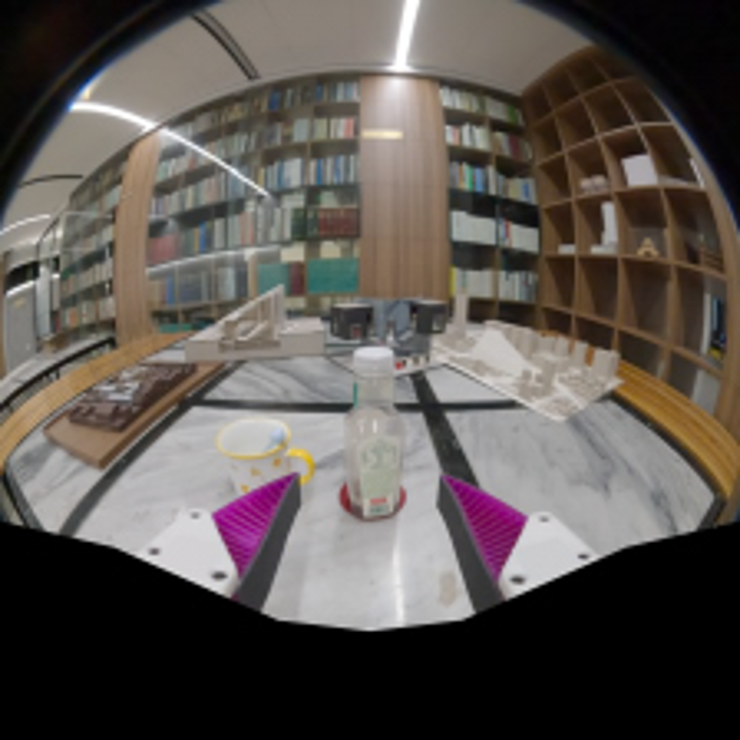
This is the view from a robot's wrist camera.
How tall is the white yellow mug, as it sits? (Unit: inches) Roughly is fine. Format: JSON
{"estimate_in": 4}
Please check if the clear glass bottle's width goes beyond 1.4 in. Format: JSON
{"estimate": true}
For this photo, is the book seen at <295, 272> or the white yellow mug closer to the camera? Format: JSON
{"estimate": "white yellow mug"}
